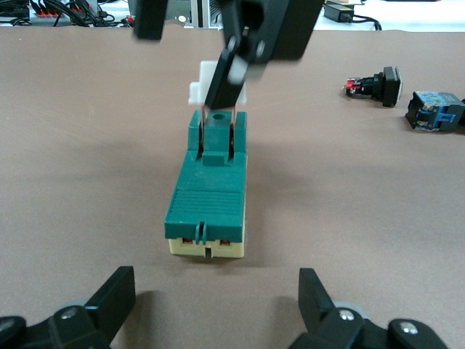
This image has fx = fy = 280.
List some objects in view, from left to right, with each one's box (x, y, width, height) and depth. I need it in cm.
- green electrical connector: [165, 111, 82, 146]; 15.6 cm
- white plastic part: [169, 238, 75, 20]; 16.4 cm
- white plastic part: [189, 61, 57, 44]; 20.7 cm
- blue black electrical component: [405, 91, 60, 41]; 28.6 cm

